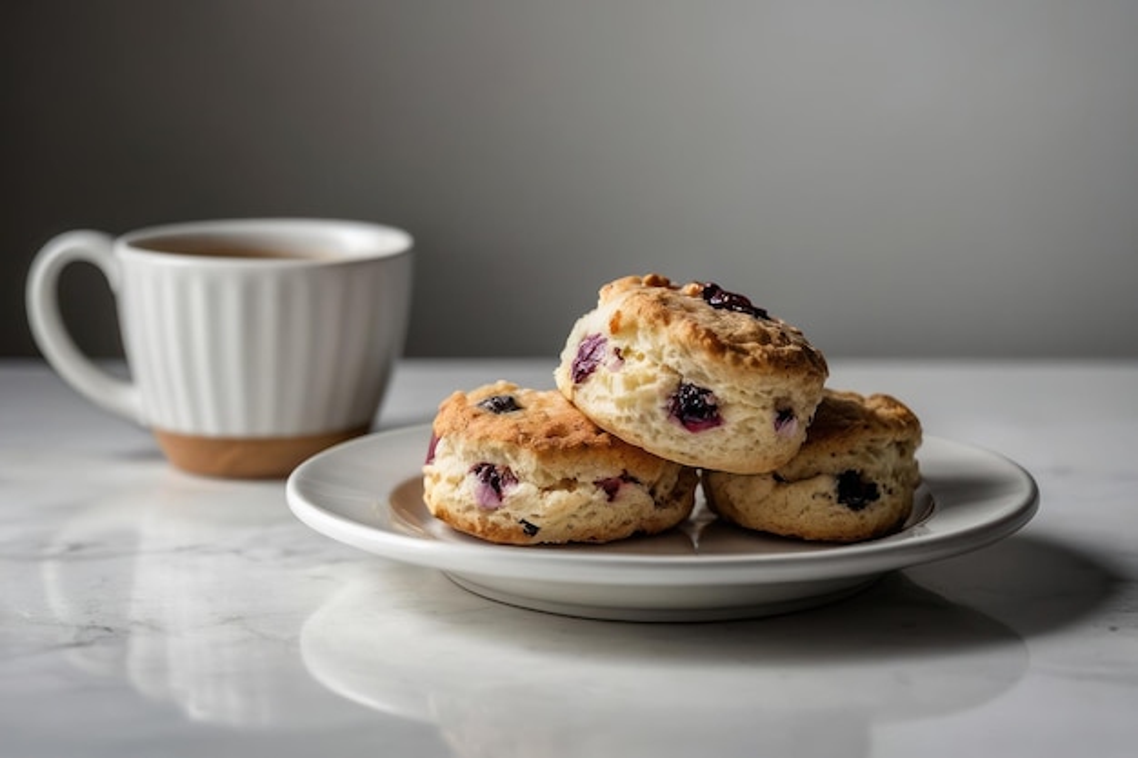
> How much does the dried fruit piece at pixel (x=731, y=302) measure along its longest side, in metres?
0.019 m.
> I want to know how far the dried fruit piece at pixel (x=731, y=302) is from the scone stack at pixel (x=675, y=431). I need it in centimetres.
5.2 cm.
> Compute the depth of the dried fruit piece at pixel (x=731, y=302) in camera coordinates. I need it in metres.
0.668 m.
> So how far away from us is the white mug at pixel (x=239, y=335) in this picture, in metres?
0.785 m.
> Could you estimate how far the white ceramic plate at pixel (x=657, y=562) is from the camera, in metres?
0.585 m.
